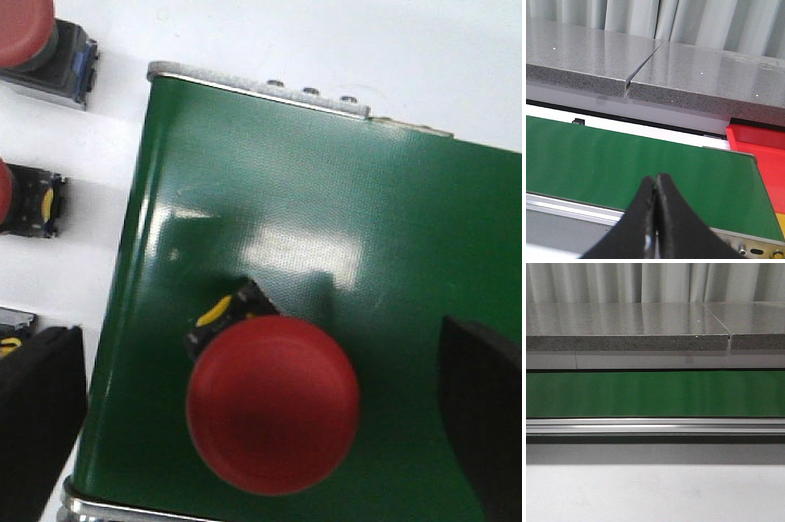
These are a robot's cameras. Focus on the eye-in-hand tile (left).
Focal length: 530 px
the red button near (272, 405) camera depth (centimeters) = 12
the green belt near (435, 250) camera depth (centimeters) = 20
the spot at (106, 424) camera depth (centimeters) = 19
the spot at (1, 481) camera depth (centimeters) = 8
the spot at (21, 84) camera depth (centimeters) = 22
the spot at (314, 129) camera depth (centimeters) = 19
